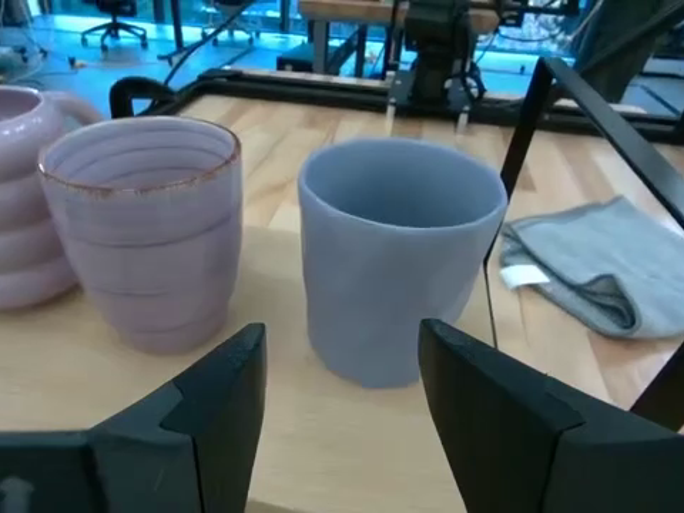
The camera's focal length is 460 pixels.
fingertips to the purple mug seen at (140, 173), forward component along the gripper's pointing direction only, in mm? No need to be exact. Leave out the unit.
149
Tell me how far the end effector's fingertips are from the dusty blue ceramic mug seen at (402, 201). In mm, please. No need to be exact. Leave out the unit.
151
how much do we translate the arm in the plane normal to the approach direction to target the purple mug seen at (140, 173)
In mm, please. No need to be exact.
95 left and 16 up
